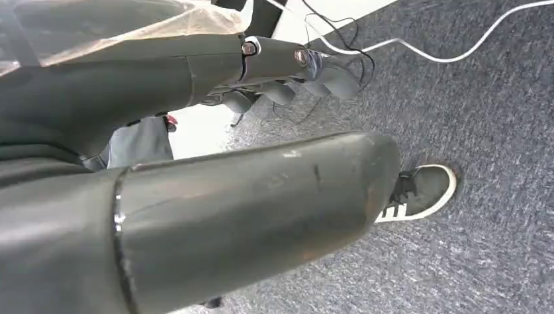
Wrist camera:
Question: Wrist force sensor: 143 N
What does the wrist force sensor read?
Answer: The wrist force sensor reads 143 N.

Question: how far away is the point at (500, 145) from the point at (394, 224)
Use cm. Leave out the unit.
Answer: 24.3

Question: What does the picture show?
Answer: Smooth dark grey robot parts, including a hand, are seen above a grey carpet with a shoe and some cables.

Question: Depth ordering question: the point at (286, 109) in front of the point at (475, 180) relative to the camera? Write 1 for yes and 0 for no.
Answer: 0

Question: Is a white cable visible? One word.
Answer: Yes

Question: is the shoe at (419, 192) closer than 20 centimetres to the camera
Write 1 for yes and 0 for no.
Answer: 0

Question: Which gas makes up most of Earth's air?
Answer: Nitrogen makes up most of Earth's air.

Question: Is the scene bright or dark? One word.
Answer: Bright

Question: Range to the point at (471, 161)? Use cm. Leave out the unit.
Answer: 51.5

